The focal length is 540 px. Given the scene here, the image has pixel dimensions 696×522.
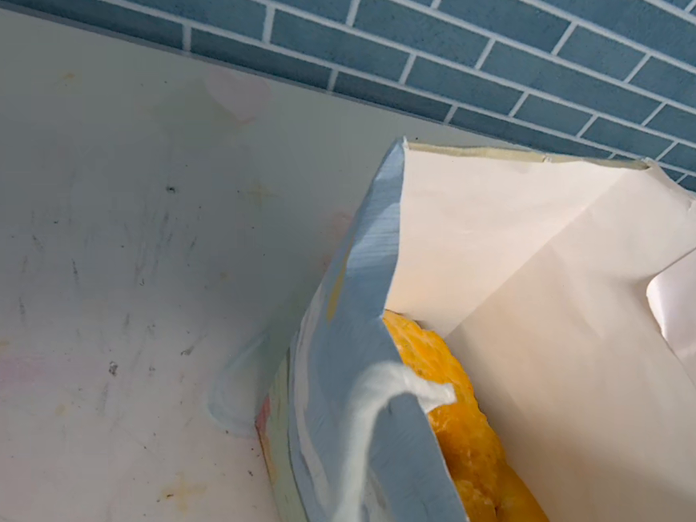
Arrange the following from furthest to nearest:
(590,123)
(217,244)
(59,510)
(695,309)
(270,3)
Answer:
(590,123) → (270,3) → (217,244) → (59,510) → (695,309)

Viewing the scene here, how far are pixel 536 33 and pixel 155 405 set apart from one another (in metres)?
0.435

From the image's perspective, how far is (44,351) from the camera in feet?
1.228

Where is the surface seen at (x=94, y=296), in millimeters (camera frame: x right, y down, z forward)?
(-157, 25, 399)

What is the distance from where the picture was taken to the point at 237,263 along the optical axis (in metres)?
0.436

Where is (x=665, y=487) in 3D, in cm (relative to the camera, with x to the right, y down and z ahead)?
(13.7, 9.2, 20.1)

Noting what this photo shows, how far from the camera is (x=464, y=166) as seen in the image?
16.6 cm

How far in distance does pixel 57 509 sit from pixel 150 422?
0.203 feet

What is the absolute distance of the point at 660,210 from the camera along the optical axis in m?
0.187

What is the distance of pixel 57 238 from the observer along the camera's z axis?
0.413 metres

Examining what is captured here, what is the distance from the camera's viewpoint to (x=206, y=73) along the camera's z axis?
0.514 metres

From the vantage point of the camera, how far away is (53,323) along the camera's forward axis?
15.13 inches

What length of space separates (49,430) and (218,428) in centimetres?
8.9

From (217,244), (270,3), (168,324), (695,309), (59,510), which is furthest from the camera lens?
(270,3)

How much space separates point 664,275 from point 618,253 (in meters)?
0.020

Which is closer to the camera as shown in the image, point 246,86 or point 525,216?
point 525,216

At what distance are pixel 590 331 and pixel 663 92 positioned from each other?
1.480ft

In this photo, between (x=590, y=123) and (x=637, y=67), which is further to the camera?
(x=590, y=123)

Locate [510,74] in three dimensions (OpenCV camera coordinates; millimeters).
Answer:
(168, -174, 550)

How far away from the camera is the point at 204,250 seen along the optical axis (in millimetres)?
435

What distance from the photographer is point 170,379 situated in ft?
1.253

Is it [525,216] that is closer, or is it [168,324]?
[525,216]

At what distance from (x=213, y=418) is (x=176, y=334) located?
0.060m
